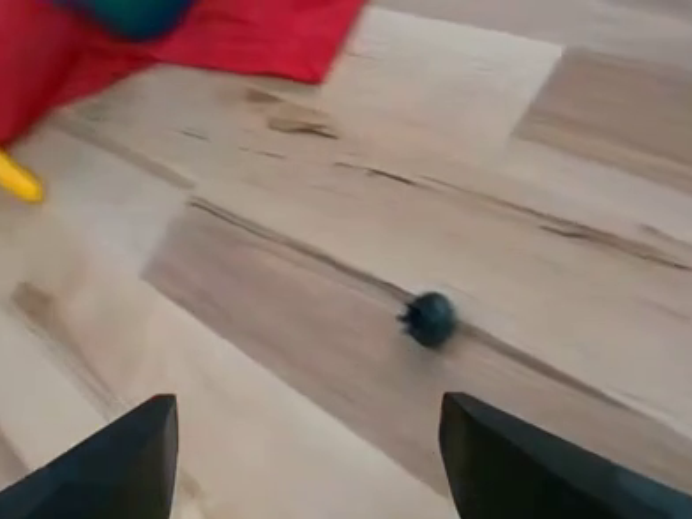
[INFO] the small dark ball at <429, 318> left-right offset from the fingertips: 0.03 m right.
[INFO] the small dark ball at <429, 318> ahead of fingertips along the tool axis: 0.05 m.
